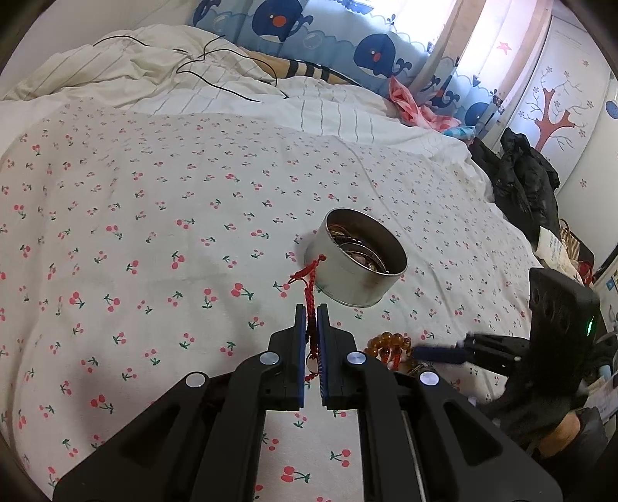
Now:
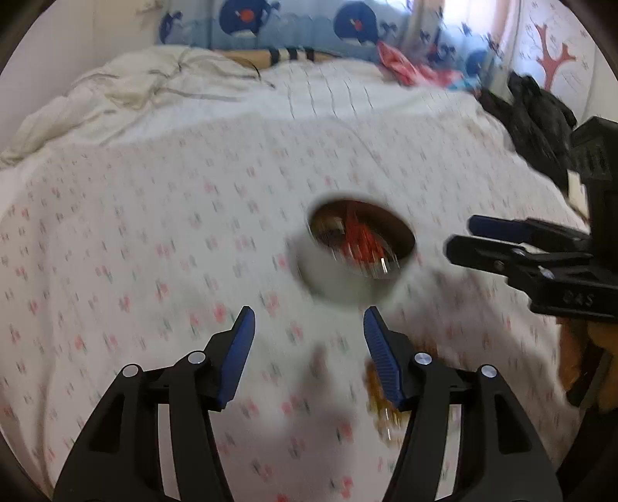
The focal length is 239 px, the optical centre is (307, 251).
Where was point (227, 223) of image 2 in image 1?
[244, 212]
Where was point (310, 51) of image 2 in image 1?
[327, 71]
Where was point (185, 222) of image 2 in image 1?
[205, 202]
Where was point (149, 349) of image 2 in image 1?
[157, 315]
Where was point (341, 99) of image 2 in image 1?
[347, 124]
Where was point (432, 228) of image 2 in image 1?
[414, 252]
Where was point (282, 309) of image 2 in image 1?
[292, 295]
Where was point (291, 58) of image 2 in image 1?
[307, 73]
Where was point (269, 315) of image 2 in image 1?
[281, 299]
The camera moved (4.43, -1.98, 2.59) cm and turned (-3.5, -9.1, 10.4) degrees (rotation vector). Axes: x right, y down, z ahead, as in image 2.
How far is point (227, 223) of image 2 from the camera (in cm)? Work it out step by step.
Same point in image 1: (244, 212)
Lens distortion: small
With the camera's turn undone = (244, 212) rotated by (3.5, 9.1, -10.4) degrees = (276, 207)
Parallax in x = 276 - 227 = 49 px
Pixels from centre = 276 - 307 = -31 px
Depth = (focal length * move right - pixels from centre * move ahead) / parallax = (239 * 4.43 - (-31) * 2.59) / 49 = (1058.77 - (-80.29)) / 49 = 1139.06 / 49 = 23.2 cm
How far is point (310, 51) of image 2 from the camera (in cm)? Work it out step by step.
Same point in image 1: (327, 71)
Lens distortion: too large to triangulate
Depth by eye ~ 70.5 cm
